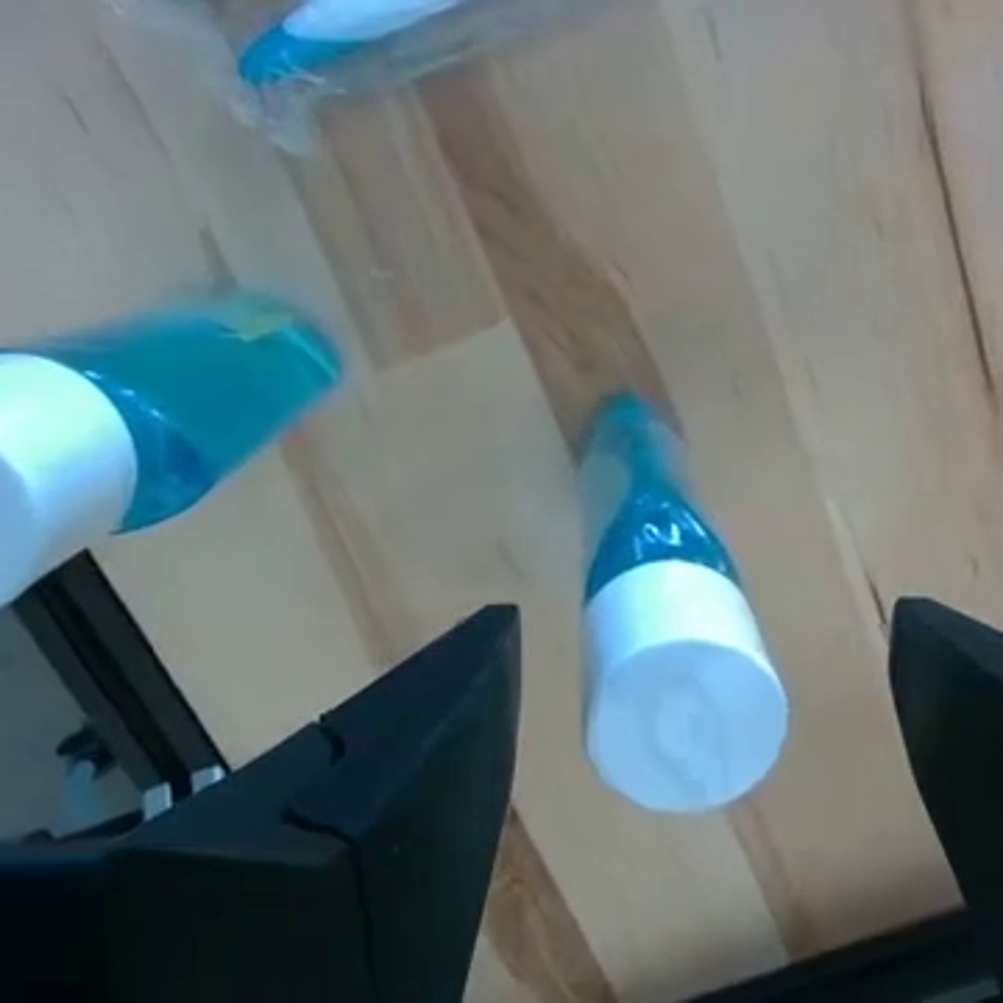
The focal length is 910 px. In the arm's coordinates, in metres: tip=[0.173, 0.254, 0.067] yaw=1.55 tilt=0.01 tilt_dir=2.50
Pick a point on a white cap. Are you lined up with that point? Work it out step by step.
White cap: at (670, 661)
Where the gripper would land: (726, 647)
Gap right in the picture ≈ -0.007 m
Gap up in the picture ≈ 0.007 m
Picture right, in the arm's axes = (cos(yaw), sin(yaw)) = (cos(1.55), sin(1.55)) = (0.021, 1.000)
Picture up, in the arm's axes = (-sin(yaw), cos(yaw)) = (-1.000, 0.021)
Move = gap right * picture right + gap up * picture up = -0.007 * (0.021, 1.000) + 0.007 * (-1.000, 0.021) = (-0.007, -0.007) m
Target = tip + move = (0.173, 0.254) + (-0.007, -0.007) = (0.166, 0.247) m
Length of the move = sqrt((-0.007)^2 + (-0.007)^2) = 0.010 m
Lined up (within 0.02 m)? 0.010 < 0.02, so yes
